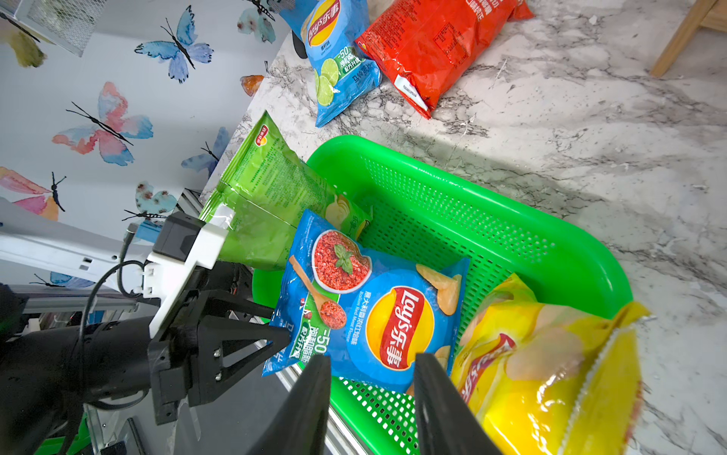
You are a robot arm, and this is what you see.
To land the fingertips on the yellow bag seen at column 546, row 375, translate the gripper 91 millimeters right, 32 millimeters down and 21 millimeters forward.
For the fingers to line up with the glossy blue snack bag seen at column 379, row 310, the hand should shift 13 millimeters right.
With respect to the gripper tips, the lateral displacement of the green bag seen at column 269, row 187 is 107 millimeters left.
The left/right displacement of the green basket seen at column 440, row 220 relative to the tool tip is 102 millimeters right.
Only counting the approach direction, the glossy blue snack bag seen at column 379, row 310 is forward of the fingertip plane by 123 millimeters.
